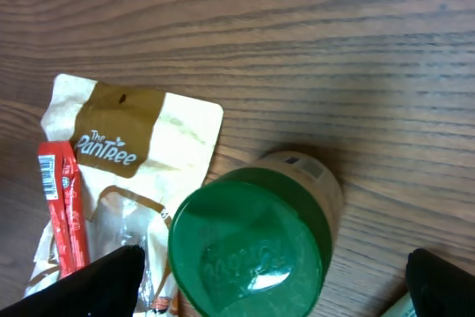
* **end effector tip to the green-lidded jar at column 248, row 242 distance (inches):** 0.5
